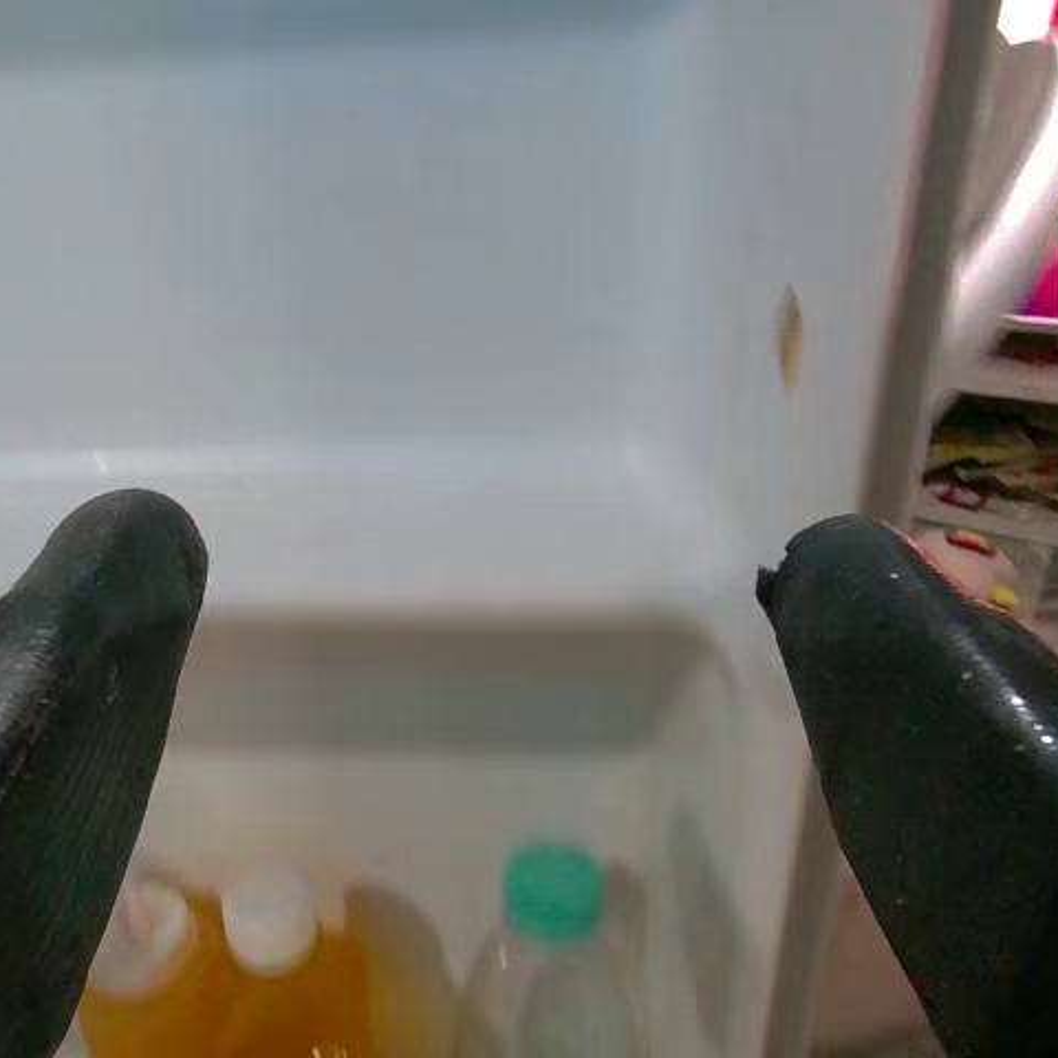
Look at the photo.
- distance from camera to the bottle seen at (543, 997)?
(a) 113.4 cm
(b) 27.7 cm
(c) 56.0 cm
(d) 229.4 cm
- (b) 27.7 cm
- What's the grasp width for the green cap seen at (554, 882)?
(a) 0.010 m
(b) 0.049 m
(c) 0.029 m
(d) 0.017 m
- (c) 0.029 m
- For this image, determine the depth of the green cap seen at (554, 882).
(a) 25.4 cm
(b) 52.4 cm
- (a) 25.4 cm
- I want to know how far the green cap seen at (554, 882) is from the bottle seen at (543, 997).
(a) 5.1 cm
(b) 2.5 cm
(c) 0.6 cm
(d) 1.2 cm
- (a) 5.1 cm
